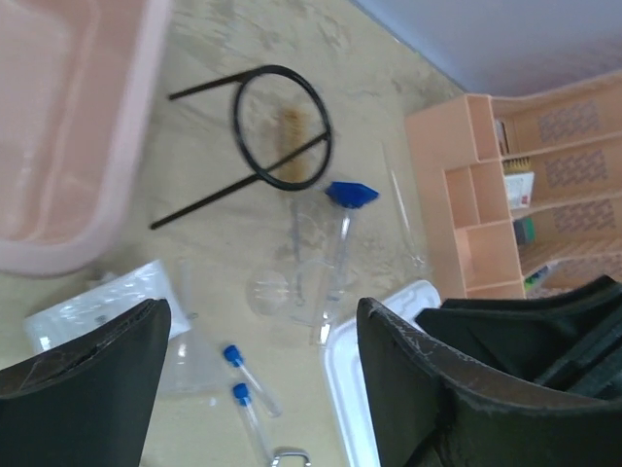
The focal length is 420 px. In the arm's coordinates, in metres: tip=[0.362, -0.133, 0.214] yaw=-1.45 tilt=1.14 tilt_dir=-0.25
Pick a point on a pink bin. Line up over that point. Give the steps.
Pink bin: at (9, 82)
Going straight down, the gripper lands at: (101, 309)
Gap right in the picture ≈ -0.074 m
Gap up in the picture ≈ 0.150 m
Picture right, in the arm's axes = (cos(yaw), sin(yaw)) = (cos(-1.45), sin(-1.45)) = (0.121, -0.993)
Picture up, in the arm's axes = (-sin(yaw), cos(yaw)) = (0.993, 0.121)
Move = gap right × picture right + gap up × picture up = -0.074 × (0.121, -0.993) + 0.150 × (0.993, 0.121) = (0.140, 0.092) m
Target = tip + move = (0.362, -0.133) + (0.140, 0.092) = (0.502, -0.041) m
Distance to move = √(0.140² + 0.092²) = 0.168 m
Lined up to begin with (within 0.02 m)? 0.168 ≥ 0.02, so no
